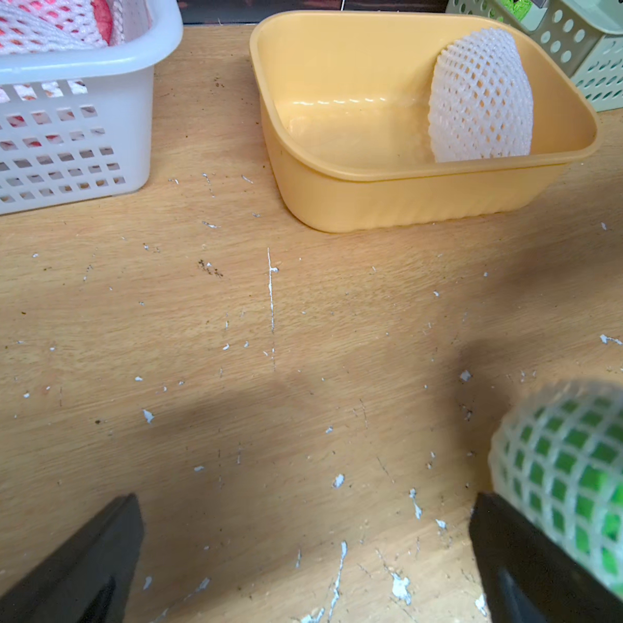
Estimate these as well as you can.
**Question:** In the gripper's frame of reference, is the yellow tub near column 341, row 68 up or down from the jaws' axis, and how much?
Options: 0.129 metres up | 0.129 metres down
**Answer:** 0.129 metres up

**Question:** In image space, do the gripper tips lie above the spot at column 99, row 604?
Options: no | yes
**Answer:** yes

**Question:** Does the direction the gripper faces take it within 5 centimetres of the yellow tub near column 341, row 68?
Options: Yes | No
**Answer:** No

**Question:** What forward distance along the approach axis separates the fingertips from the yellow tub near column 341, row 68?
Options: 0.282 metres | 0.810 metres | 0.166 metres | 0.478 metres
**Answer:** 0.282 metres

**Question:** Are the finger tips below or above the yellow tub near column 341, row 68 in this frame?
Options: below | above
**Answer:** below

